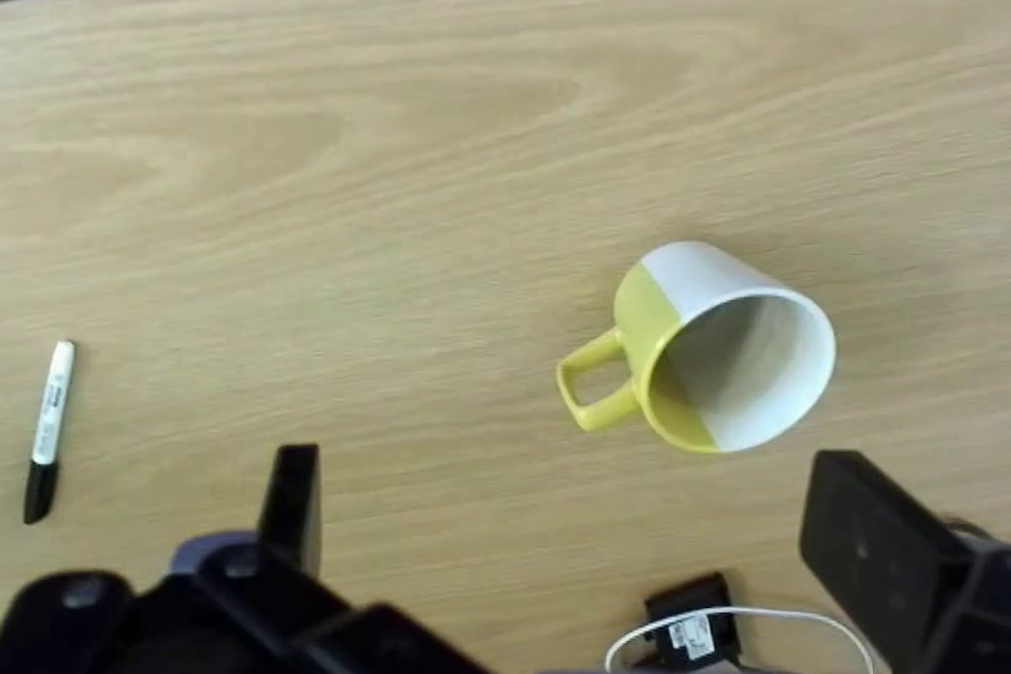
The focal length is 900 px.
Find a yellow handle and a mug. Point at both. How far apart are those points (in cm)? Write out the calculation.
Yellow handle: at (594, 415), depth ≈ 48.1 cm
Mug: at (724, 338), depth ≈ 54.1 cm
Gap in the image plane ≈ 10.1 cm
Depth gap = 54.1 − 48.1 = 6.0 cm
Straight-line distance = √(gap in the image plane² + depth gap²) = √(10.1² + 6.0²) = 11.7 cm
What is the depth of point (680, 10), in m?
0.462
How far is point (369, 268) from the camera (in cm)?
51.9
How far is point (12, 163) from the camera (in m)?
0.468
